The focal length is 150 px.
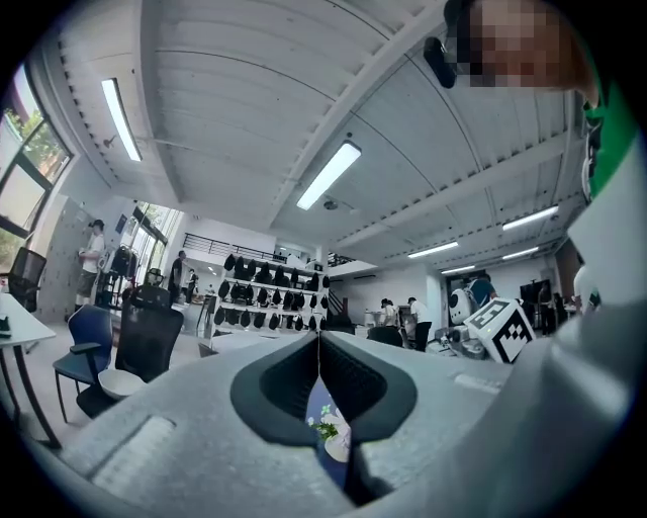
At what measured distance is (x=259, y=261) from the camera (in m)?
2.522

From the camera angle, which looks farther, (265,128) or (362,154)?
(362,154)

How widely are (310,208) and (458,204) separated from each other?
2778mm

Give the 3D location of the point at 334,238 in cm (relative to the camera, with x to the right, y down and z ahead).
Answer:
(34.0, -48.5, 399.1)

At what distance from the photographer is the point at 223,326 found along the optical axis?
2.078 metres

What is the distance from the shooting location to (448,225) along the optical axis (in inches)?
109.49

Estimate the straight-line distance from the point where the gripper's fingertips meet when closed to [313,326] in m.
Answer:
2.998

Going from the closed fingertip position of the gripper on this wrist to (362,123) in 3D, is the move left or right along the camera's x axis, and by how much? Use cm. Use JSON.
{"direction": "right", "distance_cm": 42.0}

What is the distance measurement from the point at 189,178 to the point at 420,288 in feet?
22.663

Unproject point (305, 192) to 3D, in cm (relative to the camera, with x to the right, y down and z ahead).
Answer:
(-19.9, -82.7, 188.5)

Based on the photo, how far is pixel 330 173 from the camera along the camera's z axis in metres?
1.544

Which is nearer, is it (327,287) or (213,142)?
(213,142)

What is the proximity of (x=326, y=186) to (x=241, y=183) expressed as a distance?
1506 mm

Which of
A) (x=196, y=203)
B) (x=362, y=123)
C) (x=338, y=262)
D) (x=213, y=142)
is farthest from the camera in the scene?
(x=338, y=262)

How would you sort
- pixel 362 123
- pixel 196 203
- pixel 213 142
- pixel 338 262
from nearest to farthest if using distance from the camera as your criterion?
pixel 362 123 → pixel 213 142 → pixel 196 203 → pixel 338 262

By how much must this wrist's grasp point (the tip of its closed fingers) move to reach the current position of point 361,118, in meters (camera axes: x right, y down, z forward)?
(0.401, -1.456, 1.107)

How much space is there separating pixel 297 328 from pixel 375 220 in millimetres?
2621

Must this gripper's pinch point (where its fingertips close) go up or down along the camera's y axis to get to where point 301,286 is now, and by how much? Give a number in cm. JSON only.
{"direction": "down", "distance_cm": 56.6}

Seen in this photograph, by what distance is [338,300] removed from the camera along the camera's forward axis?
685.7cm

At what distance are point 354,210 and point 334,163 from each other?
1.043m

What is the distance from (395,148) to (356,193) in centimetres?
95.1

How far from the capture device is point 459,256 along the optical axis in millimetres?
4369

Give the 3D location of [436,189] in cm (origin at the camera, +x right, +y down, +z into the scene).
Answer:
(181.3, -105.7, 196.6)

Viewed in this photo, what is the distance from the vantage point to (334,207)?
6.977 feet

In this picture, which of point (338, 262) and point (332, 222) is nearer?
point (332, 222)

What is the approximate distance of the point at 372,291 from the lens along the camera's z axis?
604.0 cm

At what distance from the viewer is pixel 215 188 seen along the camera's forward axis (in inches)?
90.87
